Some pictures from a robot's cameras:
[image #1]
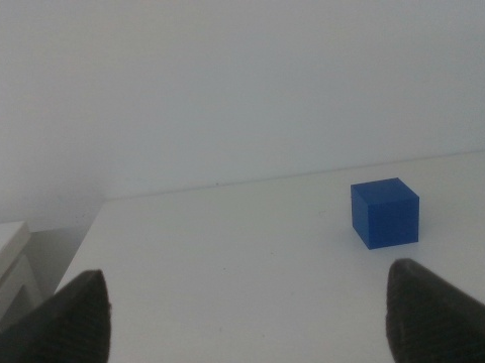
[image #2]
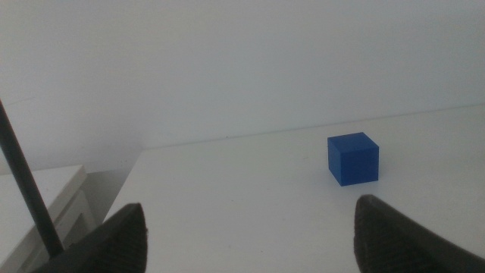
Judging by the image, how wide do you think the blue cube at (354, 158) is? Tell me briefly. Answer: Something like 65 millimeters.
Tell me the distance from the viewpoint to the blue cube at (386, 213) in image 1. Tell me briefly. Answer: I'd say 424 millimeters.
